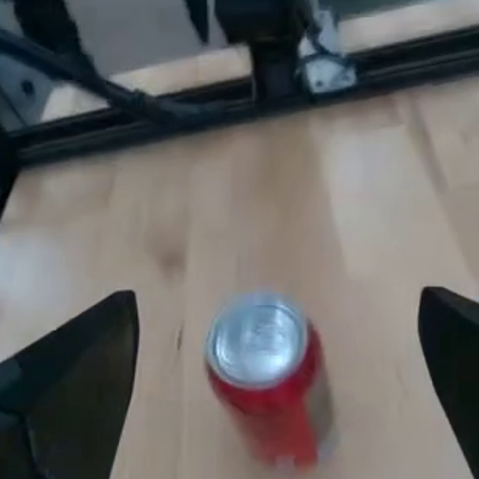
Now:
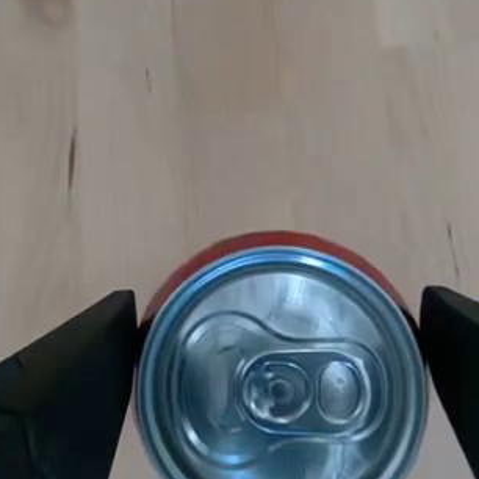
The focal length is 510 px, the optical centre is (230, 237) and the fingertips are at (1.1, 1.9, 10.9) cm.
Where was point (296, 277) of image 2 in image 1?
[270, 309]
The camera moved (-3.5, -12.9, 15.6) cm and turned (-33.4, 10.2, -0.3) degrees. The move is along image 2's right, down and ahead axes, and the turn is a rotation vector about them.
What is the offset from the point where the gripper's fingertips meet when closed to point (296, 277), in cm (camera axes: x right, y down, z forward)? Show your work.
In image 1: (270, 309)
Lens distortion: small
With the camera's turn undone = (270, 309) rotated by (33.4, -10.2, 0.3) degrees = (176, -6)
Shift in y = -6 - 277 = -283 px
Pixels from centre = -6 - 237 = -243 px
Depth = (focal length * move down - pixels from centre * move ahead) / shift = (510 * (-12.9) - (-243) * 15.6) / (-283) = (-6579 - (-3790.8)) / (-283) = -2788.2 / (-283) = 9.9 cm
Right of the camera = (x - centre x) * depth / focal length = (296 - 230) * 9.9 / 510 = 1.3 cm
Down from the camera = (y - centre y) * depth / focal length = (277 - 237) * 9.9 / 510 = 0.8 cm
Offset = (right, down, depth) - fingertips = (1.3, 0.8, 9.9) - (1.1, 1.9, 10.9) = (0.2, -1.1, -1.0) cm
Would the fingertips close on that exact spot? maybe
